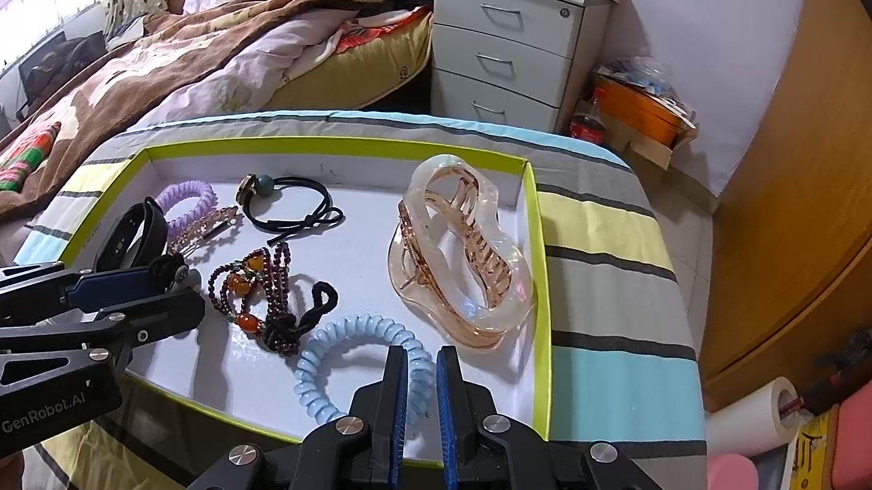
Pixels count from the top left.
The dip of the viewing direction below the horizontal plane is 50°.
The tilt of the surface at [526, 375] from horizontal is 88°.
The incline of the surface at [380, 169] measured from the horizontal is 77°.
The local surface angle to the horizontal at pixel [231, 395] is 2°.
